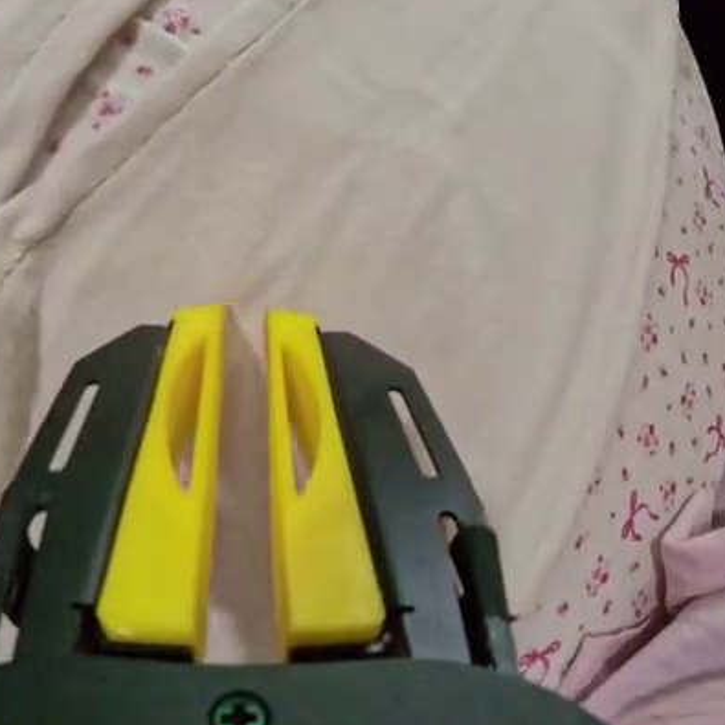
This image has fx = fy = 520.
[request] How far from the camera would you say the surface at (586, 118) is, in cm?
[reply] Around 31 centimeters.
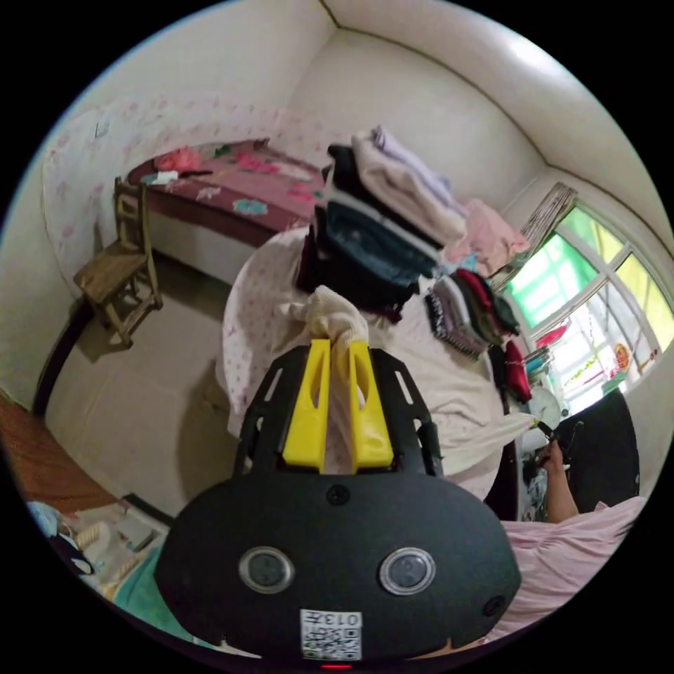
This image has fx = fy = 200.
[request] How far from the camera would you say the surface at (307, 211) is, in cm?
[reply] Around 112 centimeters.
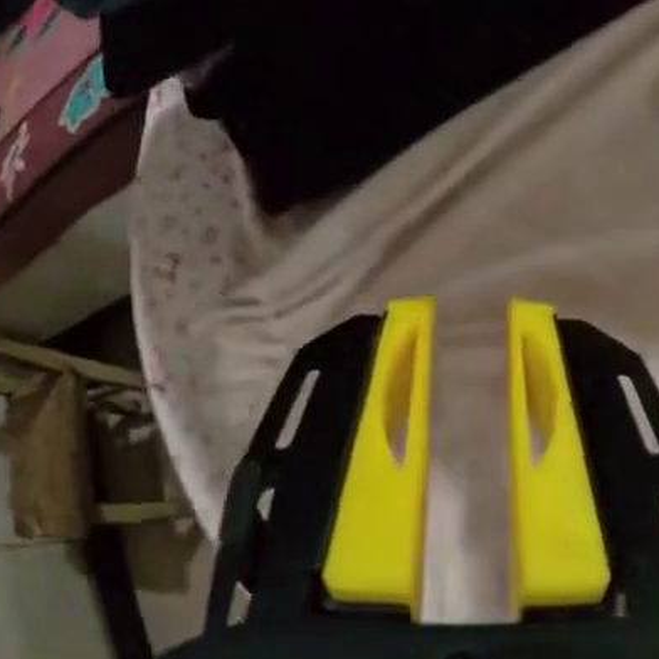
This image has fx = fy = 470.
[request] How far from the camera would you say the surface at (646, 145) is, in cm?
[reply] Around 25 centimeters.
